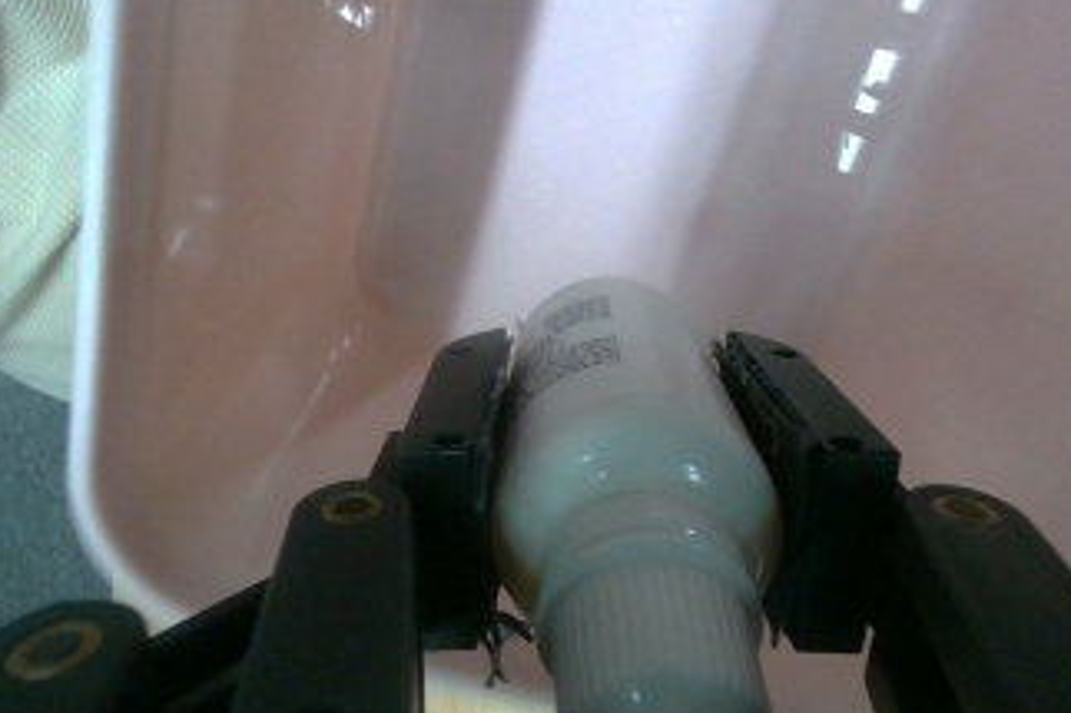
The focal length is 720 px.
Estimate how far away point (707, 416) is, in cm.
7.8
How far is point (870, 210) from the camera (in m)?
0.204
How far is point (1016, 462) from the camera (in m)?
0.238
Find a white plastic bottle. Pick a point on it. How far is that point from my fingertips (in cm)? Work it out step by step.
Where the fingertips would meet: at (599, 402), depth ≈ 11.2 cm
White plastic bottle: at (634, 495), depth ≈ 7.2 cm
Ahead = object depth - fingertip depth = 7.2 - 11.2 = -4.0 cm
Right of the fingertips ≈ 0.0 cm
Down from the fingertips ≈ 0.7 cm
Distance = √(ahead² + right² + down²) = √((-4.0)² + 0.0² + 0.7²) = 4.1 cm
